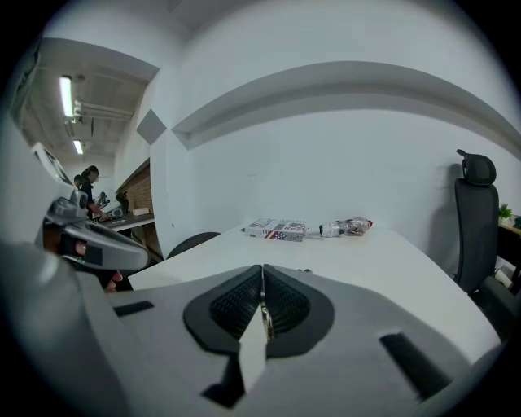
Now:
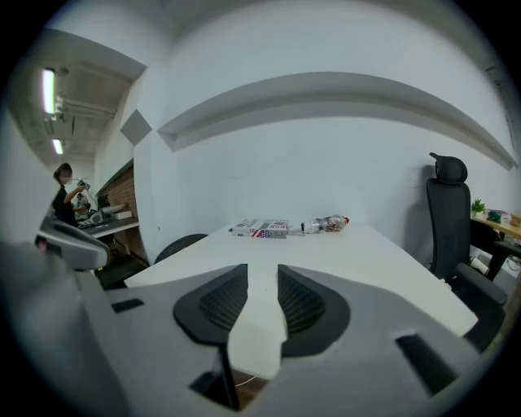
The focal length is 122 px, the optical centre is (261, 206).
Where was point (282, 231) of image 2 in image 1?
[297, 234]
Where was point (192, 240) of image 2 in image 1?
[204, 238]
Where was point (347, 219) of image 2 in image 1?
[370, 222]
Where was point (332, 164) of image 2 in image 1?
[354, 161]
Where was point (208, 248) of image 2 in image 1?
[220, 248]
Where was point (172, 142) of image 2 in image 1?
[187, 141]
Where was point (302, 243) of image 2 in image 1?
[320, 247]
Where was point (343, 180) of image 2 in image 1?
[365, 178]
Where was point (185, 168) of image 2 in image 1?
[200, 167]
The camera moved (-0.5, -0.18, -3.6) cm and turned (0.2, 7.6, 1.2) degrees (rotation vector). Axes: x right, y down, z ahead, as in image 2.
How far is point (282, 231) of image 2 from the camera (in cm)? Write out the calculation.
Match in image 1: (297, 234)
Lens distortion: small
Corrected for the turn = (297, 234) rotated by (-0.2, -7.6, -1.2) degrees = (281, 233)
Parallax in y = 233 - 231 = 2 px, too small to triangulate
Depth ≈ 51.0 cm
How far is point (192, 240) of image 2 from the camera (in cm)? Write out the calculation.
Match in image 1: (204, 238)
Lens distortion: too large to triangulate
Depth ≈ 81.5 cm
